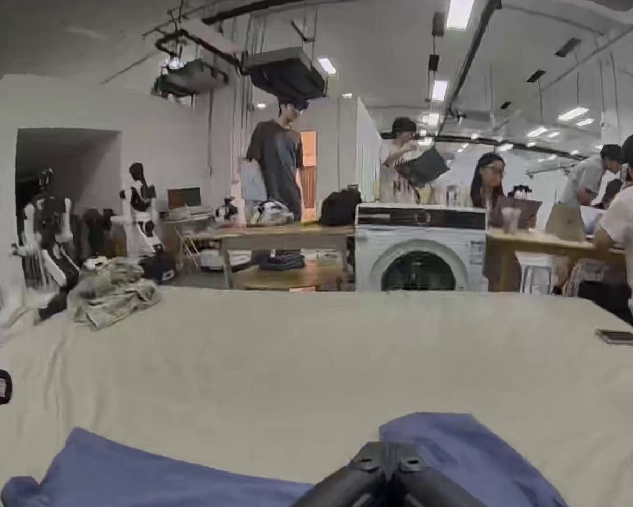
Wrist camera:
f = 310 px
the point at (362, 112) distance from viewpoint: 629 cm.
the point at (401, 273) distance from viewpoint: 138 cm.
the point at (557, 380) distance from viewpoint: 38 cm.
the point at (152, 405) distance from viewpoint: 42 cm.
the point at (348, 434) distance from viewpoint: 34 cm.
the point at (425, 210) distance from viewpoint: 126 cm.
